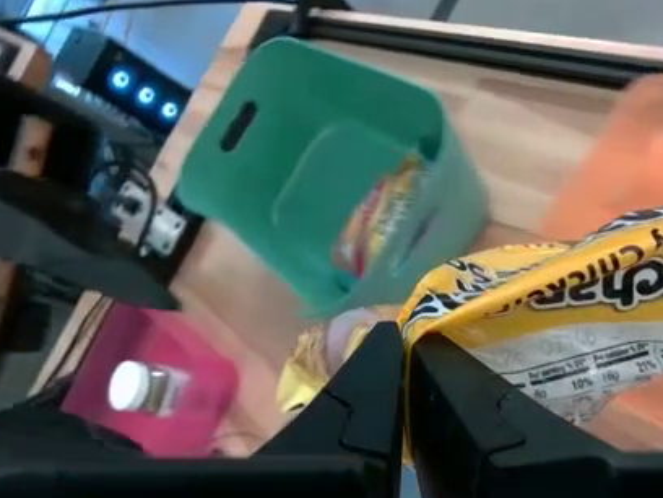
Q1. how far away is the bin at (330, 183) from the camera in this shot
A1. approx. 56.7 cm

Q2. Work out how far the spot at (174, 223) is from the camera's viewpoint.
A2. approx. 68.8 cm

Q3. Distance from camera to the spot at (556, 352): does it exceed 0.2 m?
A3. no

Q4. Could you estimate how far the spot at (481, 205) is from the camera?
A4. approx. 41.9 cm

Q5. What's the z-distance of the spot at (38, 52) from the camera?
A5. approx. 142.1 cm

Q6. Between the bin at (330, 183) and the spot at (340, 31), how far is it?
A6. approx. 19.7 cm

